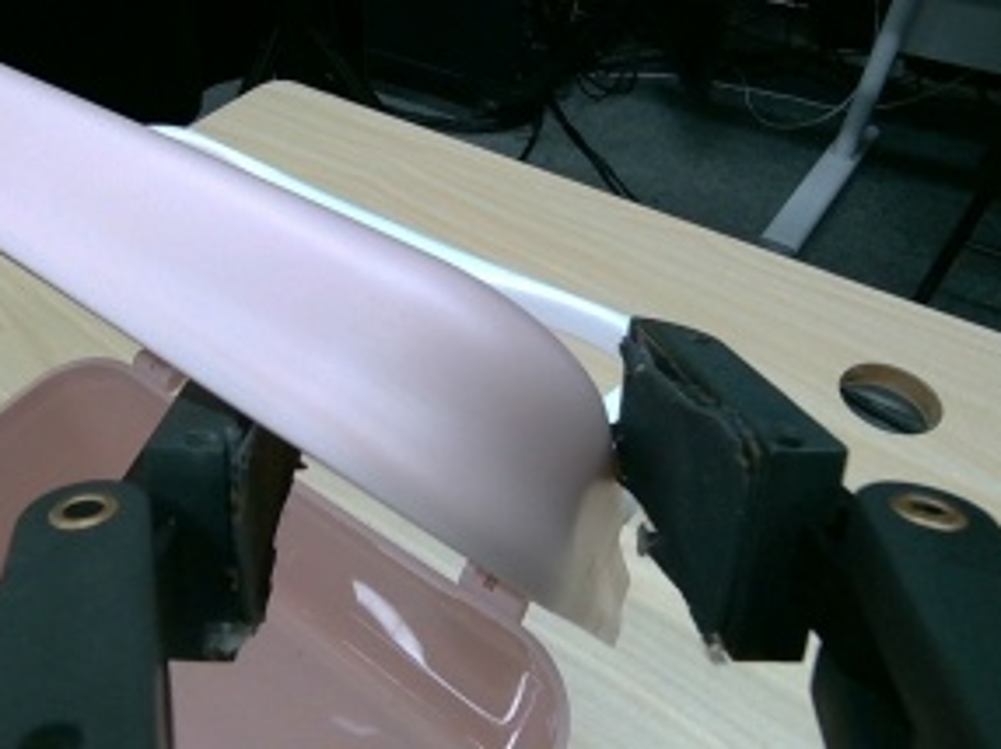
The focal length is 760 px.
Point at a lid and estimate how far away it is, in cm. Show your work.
Location: (232, 278)
Edges: (102, 315), (205, 157)
Size in pixels = sqrt((205 - 102)^2 + (315 - 157)^2) = 189 px
True size ≈ 2.1 cm
Distance from the camera = focal length * true size / size in pixels = 760 * 2.1 / 189 = 8.4 cm
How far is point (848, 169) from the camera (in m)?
1.530
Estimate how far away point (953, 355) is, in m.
0.424
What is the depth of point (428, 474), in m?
0.072
